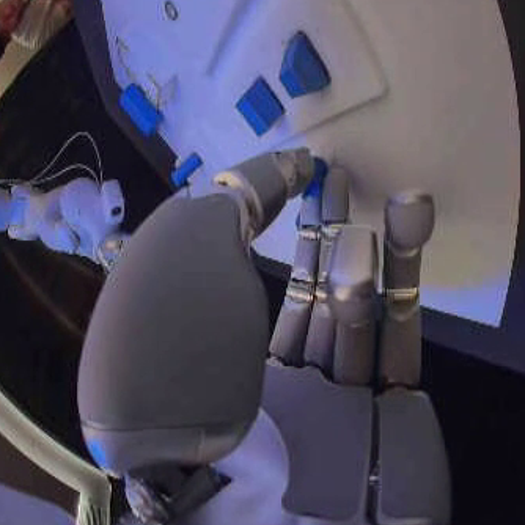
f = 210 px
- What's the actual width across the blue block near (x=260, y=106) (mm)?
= 20
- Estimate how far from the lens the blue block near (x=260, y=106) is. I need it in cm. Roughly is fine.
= 11
